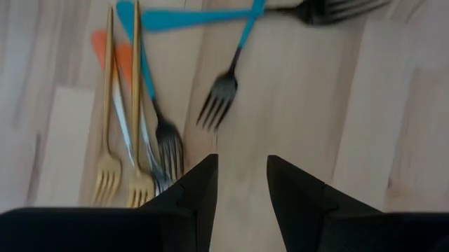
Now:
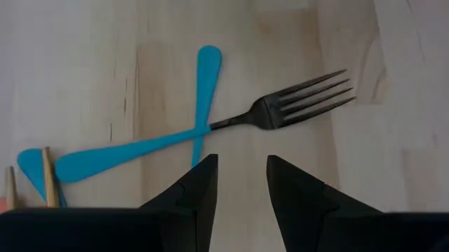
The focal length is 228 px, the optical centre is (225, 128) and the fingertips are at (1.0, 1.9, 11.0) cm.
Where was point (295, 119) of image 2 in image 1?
[333, 22]
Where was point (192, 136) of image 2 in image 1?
[247, 15]
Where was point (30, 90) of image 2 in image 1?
out of view
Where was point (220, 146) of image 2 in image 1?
[265, 36]
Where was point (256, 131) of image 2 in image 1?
[297, 26]
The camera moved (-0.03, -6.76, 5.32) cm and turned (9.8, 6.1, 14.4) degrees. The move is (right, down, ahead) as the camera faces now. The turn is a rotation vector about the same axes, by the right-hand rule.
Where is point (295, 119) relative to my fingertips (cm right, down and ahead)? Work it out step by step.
Same point in image 1: (333, 22)
Lens distortion: small
Corrected for the turn = (333, 22) rotated by (-9.8, -6.1, -14.4) degrees = (277, 51)
Parallax in y = 51 − 119 = -68 px
Pixels from centre = 51 − 128 = -77 px
Depth = (focal length × move down − pixels from centre × move ahead) / parallax = (228 × (-6.76) − (-77) × 5.32) / (-68) = (-1541.28 − (-409.64)) / (-68) = -1131.64 / (-68) = 16.6 cm
Right of the camera = (x − centre x) × depth / focal length = (295 − 225) × 16.6 / 228 = 5.1 cm
Down from the camera = (y − centre y) × depth / focal length = (119 − 128) × 16.6 / 228 = -0.7 cm
Offset = (right, down, depth) − fingertips = (5.1, -0.7, 16.6) − (1.0, 1.9, 11.0) = (4.1, -2.6, 5.6) cm
Would the fingertips close on that exact spot? no
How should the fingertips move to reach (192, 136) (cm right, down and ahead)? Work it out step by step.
Same point in image 1: (247, 15)
Lens distortion: small
Corrected for the turn = (247, 15) rotated by (-9.8, -6.1, -14.4) degrees = (200, 61)
Parallax in y = 61 − 136 = -75 px
Pixels from centre = 61 − 128 = -67 px
Depth = (focal length × move down − pixels from centre × move ahead) / parallax = (228 × (-6.76) − (-67) × 5.32) / (-75) = (-1541.28 − (-356.44)) / (-75) = -1184.84 / (-75) = 15.8 cm
Right of the camera = (x − centre x) × depth / focal length = (192 − 225) × 15.8 / 228 = -2.3 cm
Down from the camera = (y − centre y) × depth / focal length = (136 − 128) × 15.8 / 228 = 0.6 cm
Offset = (right, down, depth) − fingertips = (-2.3, 0.6, 15.8) − (1.0, 1.9, 11.0) = (-3.3, -1.3, 4.8) cm
Would the fingertips close on that exact spot? no
